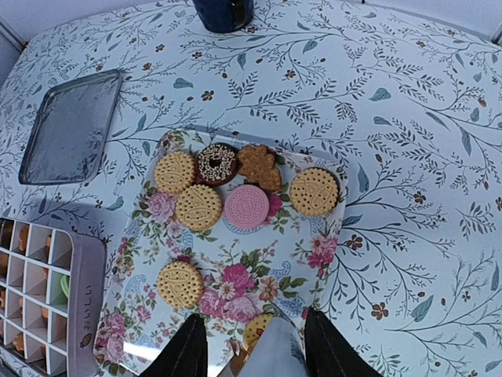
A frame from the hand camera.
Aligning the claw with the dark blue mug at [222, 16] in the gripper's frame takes 4 cm to the left and 17 cm up.
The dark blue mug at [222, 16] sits 37 cm from the gripper's fingertips.
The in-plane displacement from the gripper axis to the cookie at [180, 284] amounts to 7 cm to the left and 10 cm down.
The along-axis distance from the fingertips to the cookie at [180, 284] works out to 12 cm.
